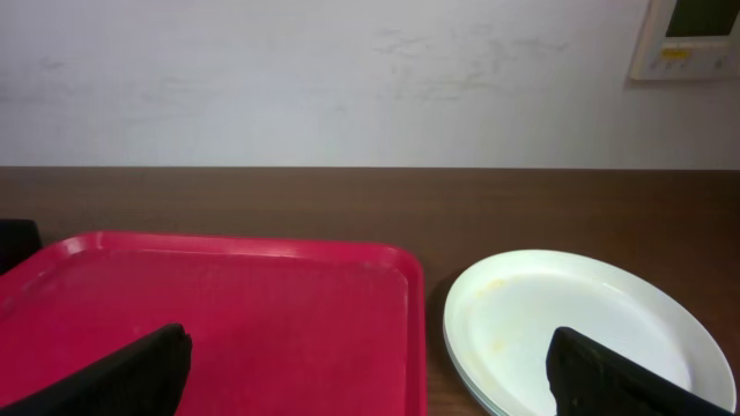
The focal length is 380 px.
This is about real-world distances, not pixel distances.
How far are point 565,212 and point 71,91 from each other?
77.1cm

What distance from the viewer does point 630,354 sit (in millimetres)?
280

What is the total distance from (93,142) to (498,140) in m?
0.687

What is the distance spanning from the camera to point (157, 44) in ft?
1.828

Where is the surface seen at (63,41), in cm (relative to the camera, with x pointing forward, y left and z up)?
(56.3, 46.0, 25.1)

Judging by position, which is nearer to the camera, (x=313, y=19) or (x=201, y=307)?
(x=201, y=307)

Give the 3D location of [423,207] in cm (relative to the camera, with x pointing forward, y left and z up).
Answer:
(50.5, -7.7, -0.1)

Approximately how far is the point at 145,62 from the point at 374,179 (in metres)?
0.395

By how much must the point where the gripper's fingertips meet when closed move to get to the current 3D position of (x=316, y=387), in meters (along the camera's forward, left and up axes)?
(0.174, 0.036, -0.095)

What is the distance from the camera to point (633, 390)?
65 mm

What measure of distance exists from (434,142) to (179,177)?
16.42 inches

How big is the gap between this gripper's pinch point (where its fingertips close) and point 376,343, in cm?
22.0

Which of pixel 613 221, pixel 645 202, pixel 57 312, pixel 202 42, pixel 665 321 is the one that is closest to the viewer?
pixel 665 321

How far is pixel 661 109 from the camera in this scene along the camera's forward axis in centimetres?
55.9

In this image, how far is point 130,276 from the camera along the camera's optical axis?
0.384 metres

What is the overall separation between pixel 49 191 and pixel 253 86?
35.6 centimetres

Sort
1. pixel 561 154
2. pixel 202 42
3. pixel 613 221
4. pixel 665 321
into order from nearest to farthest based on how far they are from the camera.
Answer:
pixel 665 321 < pixel 613 221 < pixel 202 42 < pixel 561 154

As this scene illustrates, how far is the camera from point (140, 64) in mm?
572

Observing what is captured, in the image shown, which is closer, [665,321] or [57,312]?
[665,321]

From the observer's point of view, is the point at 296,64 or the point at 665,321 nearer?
the point at 665,321

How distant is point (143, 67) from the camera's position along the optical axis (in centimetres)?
57.5

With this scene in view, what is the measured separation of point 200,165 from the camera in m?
0.653

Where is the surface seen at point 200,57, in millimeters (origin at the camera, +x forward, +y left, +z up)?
(561, 250, 225)

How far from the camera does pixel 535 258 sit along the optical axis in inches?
13.98

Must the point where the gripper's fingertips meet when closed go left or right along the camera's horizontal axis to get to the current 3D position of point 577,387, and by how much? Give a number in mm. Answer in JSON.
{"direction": "right", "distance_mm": 47}

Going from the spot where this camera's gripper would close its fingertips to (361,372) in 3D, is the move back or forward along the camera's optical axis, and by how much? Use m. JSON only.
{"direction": "forward", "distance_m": 0.183}
